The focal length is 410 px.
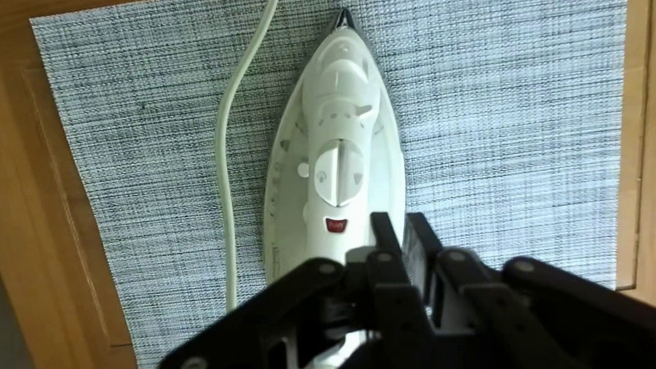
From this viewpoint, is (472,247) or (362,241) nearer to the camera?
(362,241)

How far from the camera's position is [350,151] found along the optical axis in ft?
0.69

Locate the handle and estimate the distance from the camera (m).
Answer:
[328,244], 0.221 m

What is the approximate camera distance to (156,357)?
15.50 inches

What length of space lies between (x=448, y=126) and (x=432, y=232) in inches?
8.09

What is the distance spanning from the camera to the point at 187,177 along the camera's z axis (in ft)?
1.14

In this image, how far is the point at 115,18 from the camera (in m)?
0.32

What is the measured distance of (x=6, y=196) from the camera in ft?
1.17

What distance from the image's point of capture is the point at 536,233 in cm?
35.5

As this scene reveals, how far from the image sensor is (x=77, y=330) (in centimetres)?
39.1

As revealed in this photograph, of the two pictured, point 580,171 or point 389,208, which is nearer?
point 389,208

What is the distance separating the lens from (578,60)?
0.32 meters

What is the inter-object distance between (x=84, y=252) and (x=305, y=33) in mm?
276

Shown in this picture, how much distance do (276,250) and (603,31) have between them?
0.976 ft

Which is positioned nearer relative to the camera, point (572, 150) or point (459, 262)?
point (459, 262)

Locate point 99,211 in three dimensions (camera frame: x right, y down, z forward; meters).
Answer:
(-0.200, 0.024, 0.358)

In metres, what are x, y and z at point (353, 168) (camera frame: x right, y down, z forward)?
(0.013, -0.008, 0.211)

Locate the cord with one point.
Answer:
[221,152]

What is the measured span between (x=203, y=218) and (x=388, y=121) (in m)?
0.18
